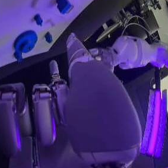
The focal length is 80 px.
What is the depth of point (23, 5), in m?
0.092
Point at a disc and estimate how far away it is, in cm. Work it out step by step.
Position in the image: (25, 43)
Endpoints: (20, 52), (31, 30)
Apparent size = sqrt((31 - 20)^2 + (52 - 30)^2) = 25 px
Physical size: about 5.0 cm
Depth = focal length * physical size / apparent size = 80 * 5.0 / 25 = 16.0 cm
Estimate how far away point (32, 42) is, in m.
0.171
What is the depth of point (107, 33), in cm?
144.6
